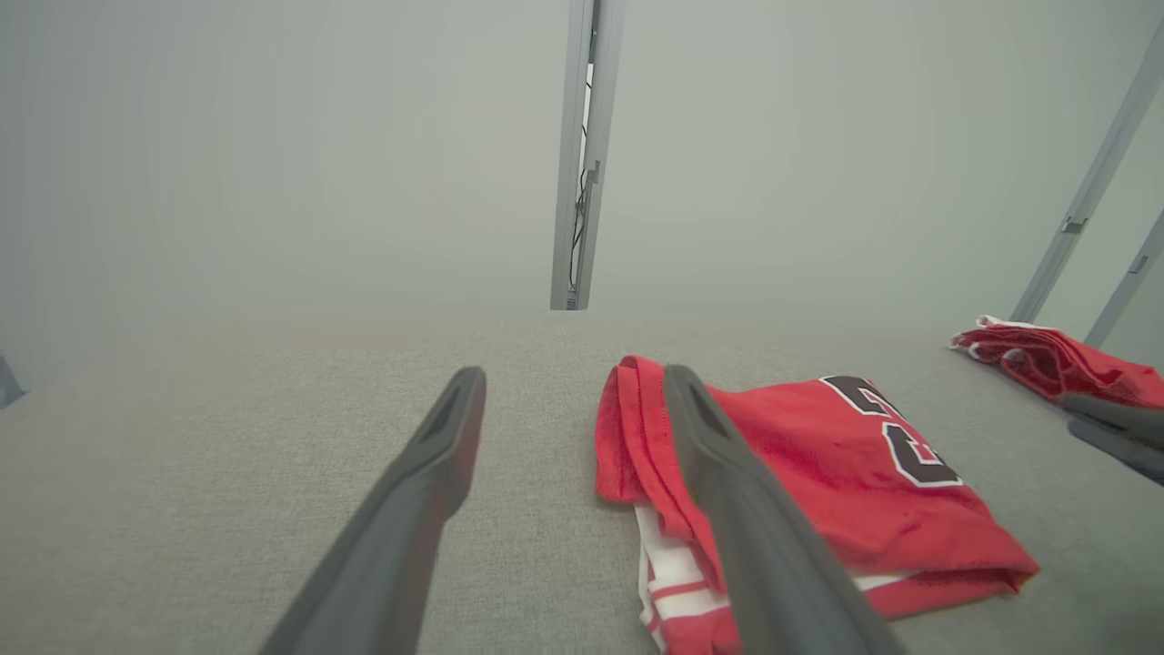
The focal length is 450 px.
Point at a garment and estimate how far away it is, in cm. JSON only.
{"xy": [1057, 365], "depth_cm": 39.6}
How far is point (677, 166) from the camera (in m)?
0.724
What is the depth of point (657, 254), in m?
0.791
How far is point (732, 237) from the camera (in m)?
0.793
